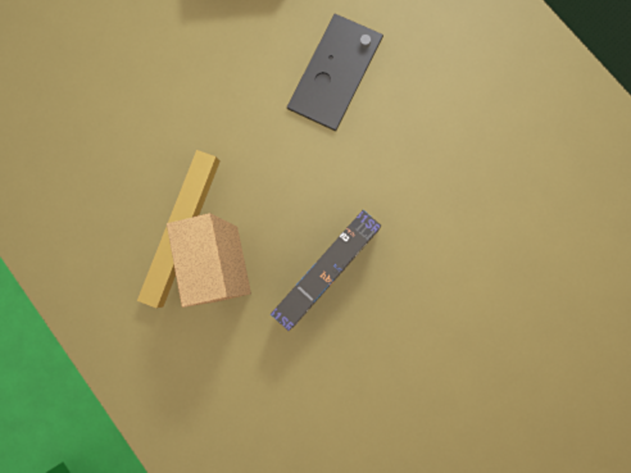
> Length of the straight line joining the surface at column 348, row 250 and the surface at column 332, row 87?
0.23 m
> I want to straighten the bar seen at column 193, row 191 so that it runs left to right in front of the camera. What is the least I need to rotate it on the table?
70°
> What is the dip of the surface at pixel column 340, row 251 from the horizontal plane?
0°
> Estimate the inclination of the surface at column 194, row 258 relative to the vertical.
90°
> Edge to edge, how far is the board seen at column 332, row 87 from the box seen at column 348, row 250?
0.12 m
